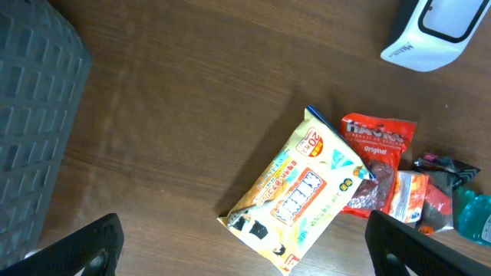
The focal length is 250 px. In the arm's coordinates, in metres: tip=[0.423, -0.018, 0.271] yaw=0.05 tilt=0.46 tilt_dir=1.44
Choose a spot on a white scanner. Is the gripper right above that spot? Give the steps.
White scanner: at (437, 23)
Spot straight below the gripper: (228, 159)
Error right in the picture ≈ 0.272 m
Error up in the picture ≈ 0.187 m
Picture right, in the arm's axes = (cos(yaw), sin(yaw)) = (cos(0.05), sin(0.05)) = (0.999, 0.050)
Picture up, in the arm's axes = (-sin(yaw), cos(yaw)) = (-0.050, 0.999)
Move = error right · picture right + error up · picture up = 0.272 · (0.999, 0.050) + 0.187 · (-0.050, 0.999) = (0.262, 0.200) m
Goal = tip + move = (0.423, -0.018) + (0.262, 0.200) = (0.685, 0.182) m
Distance to move = √(0.262² + 0.200²) = 0.330 m
Lined up (within 0.02 m)? 0.330 ≥ 0.02, so no
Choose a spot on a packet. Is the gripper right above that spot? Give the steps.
Packet: at (281, 215)
Spot straight below the gripper: (228, 159)
Error right in the picture ≈ 0.073 m
Error up in the picture ≈ -0.074 m
Picture right, in the arm's axes = (cos(yaw), sin(yaw)) = (cos(0.05), sin(0.05)) = (0.999, 0.050)
Picture up, in the arm's axes = (-sin(yaw), cos(yaw)) = (-0.050, 0.999)
Move = error right · picture right + error up · picture up = 0.073 · (0.999, 0.050) + (-0.074) · (-0.050, 0.999) = (0.077, -0.070) m
Goal = tip + move = (0.423, -0.018) + (0.077, -0.070) = (0.500, -0.088) m
Distance to move = √(0.077² + (-0.070)²) = 0.104 m
Lined up (within 0.02 m)? 0.104 ≥ 0.02, so no
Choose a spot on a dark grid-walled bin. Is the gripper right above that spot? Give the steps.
Dark grid-walled bin: at (44, 57)
Spot straight below the gripper: (228, 159)
Error right in the picture ≈ -0.181 m
Error up in the picture ≈ 0.109 m
Picture right, in the arm's axes = (cos(yaw), sin(yaw)) = (cos(0.05), sin(0.05)) = (0.999, 0.050)
Picture up, in the arm's axes = (-sin(yaw), cos(yaw)) = (-0.050, 0.999)
Move = error right · picture right + error up · picture up = -0.181 · (0.999, 0.050) + 0.109 · (-0.050, 0.999) = (-0.186, 0.100) m
Goal = tip + move = (0.423, -0.018) + (-0.186, 0.100) = (0.237, 0.082) m
Distance to move = √((-0.186)² + 0.100²) = 0.211 m
Lined up (within 0.02 m)? 0.211 ≥ 0.02, so no
